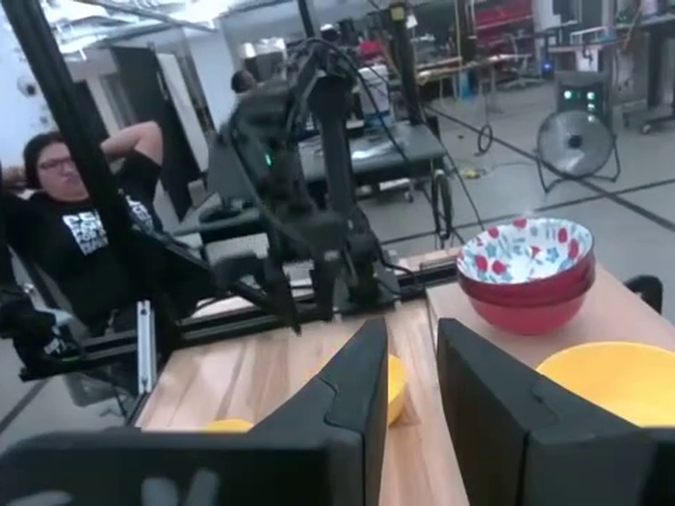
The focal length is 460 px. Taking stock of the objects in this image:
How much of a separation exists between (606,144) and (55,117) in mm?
3753

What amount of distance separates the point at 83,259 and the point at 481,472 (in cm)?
143.6

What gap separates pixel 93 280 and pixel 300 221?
3.466 ft

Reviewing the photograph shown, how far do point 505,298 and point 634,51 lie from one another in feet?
16.42

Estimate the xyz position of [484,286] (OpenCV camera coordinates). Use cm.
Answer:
(12.4, 2.8, 37.6)

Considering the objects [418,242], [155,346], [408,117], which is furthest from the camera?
[418,242]

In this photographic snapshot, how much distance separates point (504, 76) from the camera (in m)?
5.04

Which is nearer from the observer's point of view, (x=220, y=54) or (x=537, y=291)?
(x=537, y=291)

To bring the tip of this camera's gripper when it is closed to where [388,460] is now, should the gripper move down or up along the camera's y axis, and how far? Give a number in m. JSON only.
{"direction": "down", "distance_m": 0.215}

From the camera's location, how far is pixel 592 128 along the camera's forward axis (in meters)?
3.47

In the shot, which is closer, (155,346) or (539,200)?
(155,346)

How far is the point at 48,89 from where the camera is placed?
66.6cm

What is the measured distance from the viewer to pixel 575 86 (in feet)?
13.06

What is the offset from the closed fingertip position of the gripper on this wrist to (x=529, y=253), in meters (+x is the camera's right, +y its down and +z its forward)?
(0.175, -0.019, 0.339)

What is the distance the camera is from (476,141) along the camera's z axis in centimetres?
471.6

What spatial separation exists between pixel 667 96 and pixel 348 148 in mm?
4838

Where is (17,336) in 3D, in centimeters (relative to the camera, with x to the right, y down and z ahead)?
(-55.4, 14.6, 82.5)

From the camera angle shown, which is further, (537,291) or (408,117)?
(408,117)

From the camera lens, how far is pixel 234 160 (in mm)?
451

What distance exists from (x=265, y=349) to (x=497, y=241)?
18.31 inches

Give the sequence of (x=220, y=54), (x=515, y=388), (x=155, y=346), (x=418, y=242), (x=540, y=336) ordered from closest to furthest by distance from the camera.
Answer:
1. (x=515, y=388)
2. (x=540, y=336)
3. (x=155, y=346)
4. (x=418, y=242)
5. (x=220, y=54)

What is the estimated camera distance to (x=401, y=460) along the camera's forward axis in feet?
1.66

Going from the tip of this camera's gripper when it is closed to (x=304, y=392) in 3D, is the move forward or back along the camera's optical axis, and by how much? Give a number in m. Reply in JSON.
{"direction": "back", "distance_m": 0.040}

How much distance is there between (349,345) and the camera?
87mm

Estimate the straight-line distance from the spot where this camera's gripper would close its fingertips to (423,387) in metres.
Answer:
0.53

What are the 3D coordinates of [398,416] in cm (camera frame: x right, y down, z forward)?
(7.7, 20.5, 56.6)

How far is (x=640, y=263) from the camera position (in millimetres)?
2283
